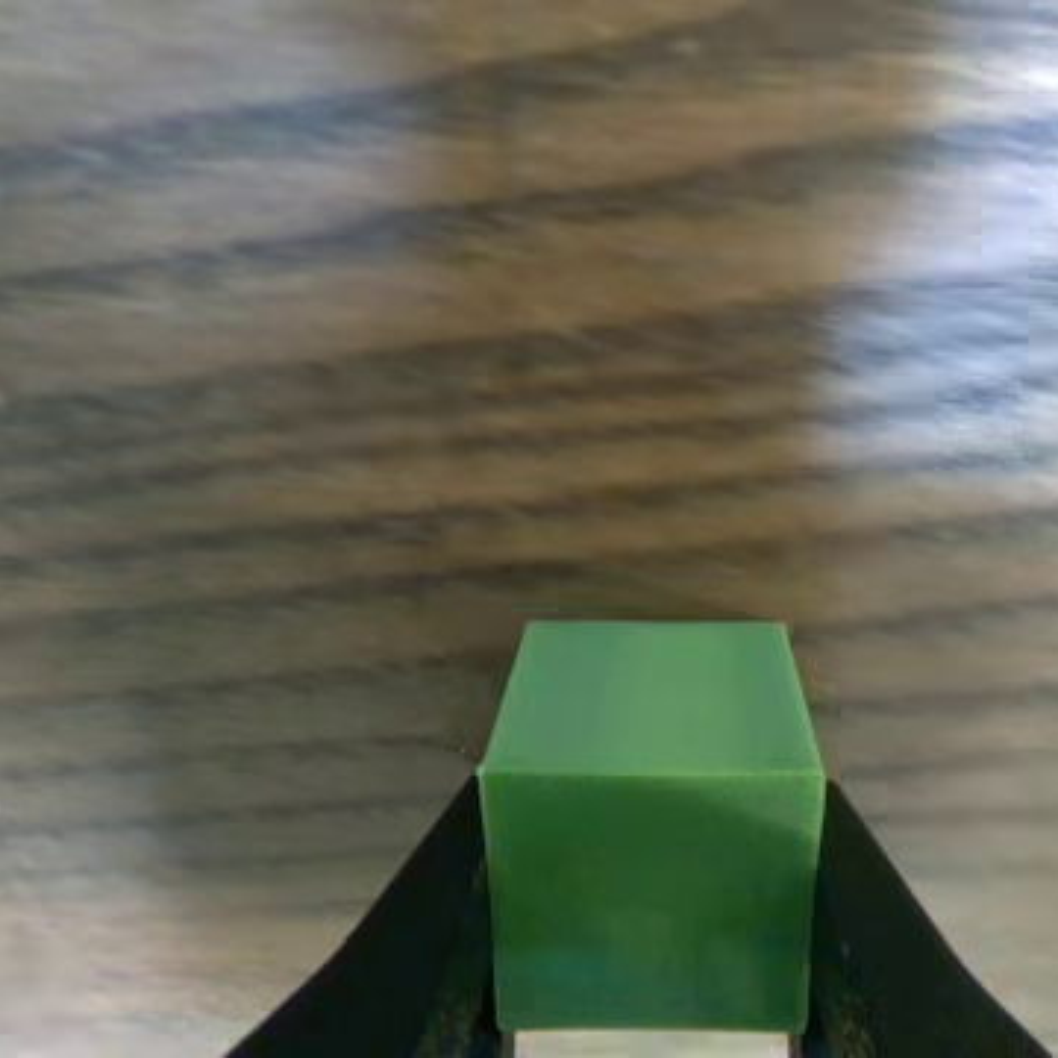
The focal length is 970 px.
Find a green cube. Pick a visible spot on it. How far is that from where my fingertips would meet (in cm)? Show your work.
Where the fingertips would meet: at (651, 835), depth ≈ 9.9 cm
Green cube: at (648, 774), depth ≈ 7.2 cm
Ahead = object depth - fingertip depth = 7.2 - 9.9 = -2.7 cm
Right of the fingertips ≈ 0.0 cm
Down from the fingertips ≈ -1.3 cm
Straight-line distance = sqrt(ahead^2 + right^2 + down^2) = sqrt((-2.7)^2 + 0.0^2 + (-1.3)^2) = 3.0 cm
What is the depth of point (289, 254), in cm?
8.5
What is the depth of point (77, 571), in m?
0.095
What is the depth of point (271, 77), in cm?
8.0
